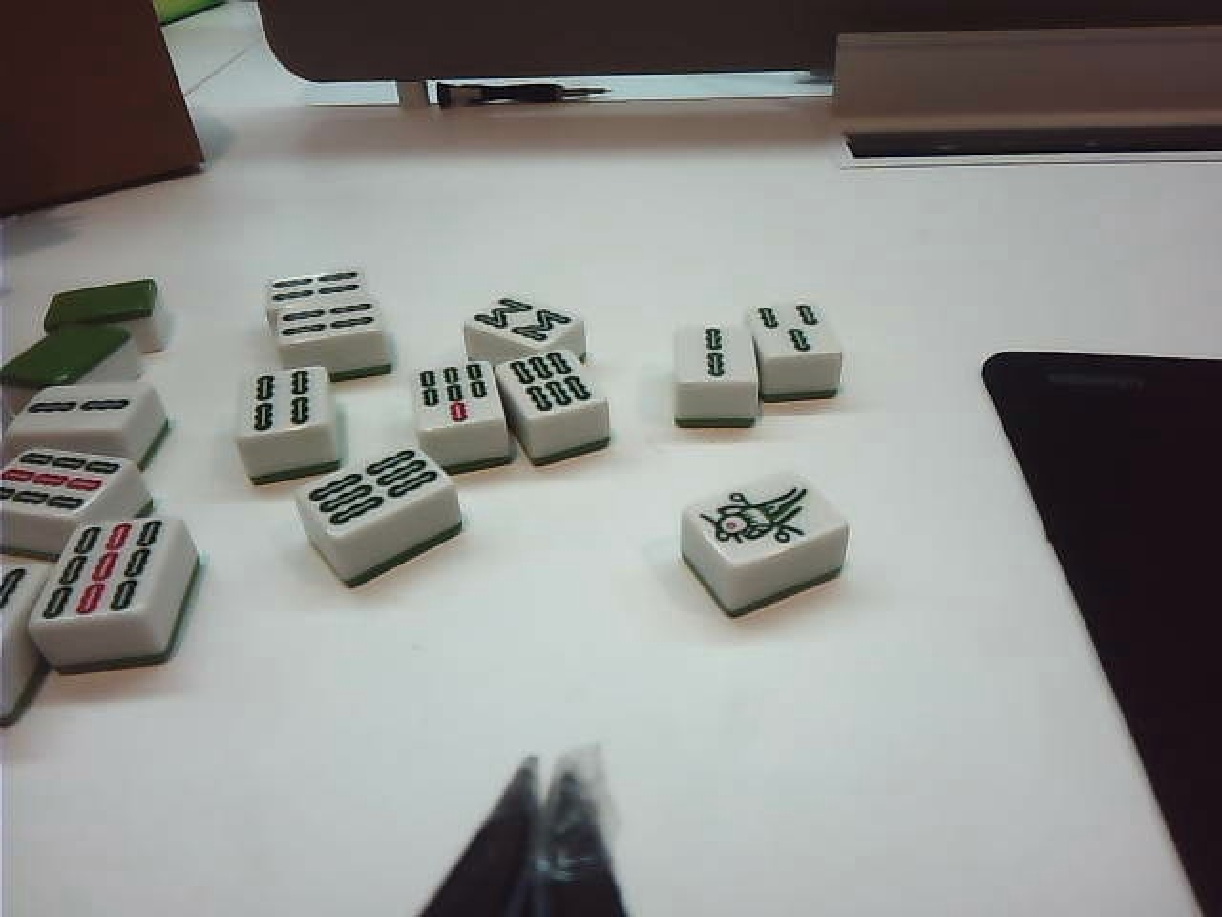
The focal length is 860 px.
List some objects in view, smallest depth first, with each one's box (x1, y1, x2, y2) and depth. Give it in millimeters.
1. white mahjong tile: [29, 518, 199, 674], 251 mm
2. white mahjong tile: [0, 556, 50, 726], 257 mm
3. white mahjong tile: [682, 472, 848, 617], 262 mm
4. white mahjong tile: [294, 449, 462, 586], 274 mm
5. white mahjong tile: [0, 449, 153, 558], 290 mm
6. white mahjong tile: [412, 361, 512, 474], 314 mm
7. white mahjong tile: [235, 367, 340, 483], 316 mm
8. black tablet: [983, 352, 1222, 915], 318 mm
9. white mahjong tile: [495, 350, 611, 464], 321 mm
10. white mahjong tile: [4, 380, 168, 466], 322 mm
11. white mahjong tile: [674, 327, 758, 426], 338 mm
12. white mahjong tile: [747, 304, 842, 401], 346 mm
13. white mahjong tile: [0, 325, 143, 416], 360 mm
14. white mahjong tile: [464, 298, 586, 365], 367 mm
15. white mahjong tile: [273, 296, 391, 380], 368 mm
16. white mahjong tile: [44, 277, 170, 353], 391 mm
17. white mahjong tile: [265, 267, 367, 325], 400 mm
18. brown box: [0, 0, 202, 216], 533 mm
19. black screwdriver: [437, 82, 607, 107], 693 mm

